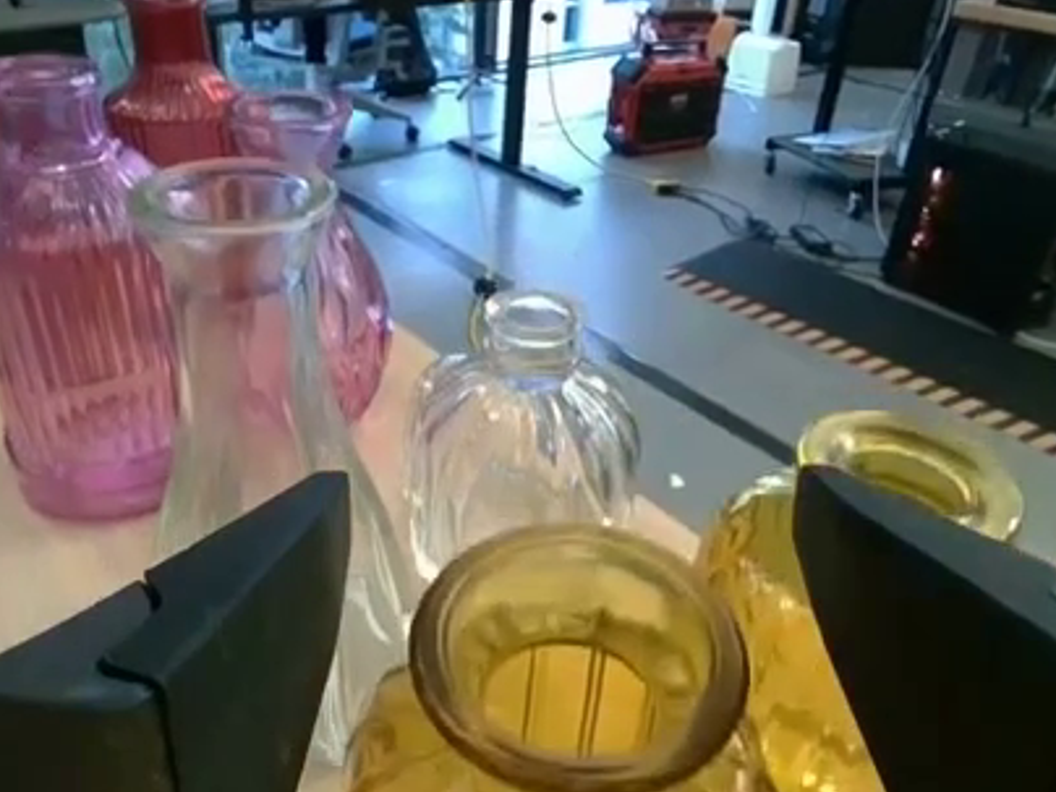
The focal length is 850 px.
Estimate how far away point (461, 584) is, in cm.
9.7
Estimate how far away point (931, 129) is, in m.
2.515
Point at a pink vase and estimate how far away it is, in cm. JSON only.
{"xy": [288, 121], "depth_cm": 24.1}
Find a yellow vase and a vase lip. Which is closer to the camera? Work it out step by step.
Yellow vase: at (882, 448), depth ≈ 14.6 cm
Vase lip: at (610, 777), depth ≈ 8.1 cm
Depths: 8.1 < 14.6
Answer: vase lip
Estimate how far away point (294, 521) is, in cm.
8.7
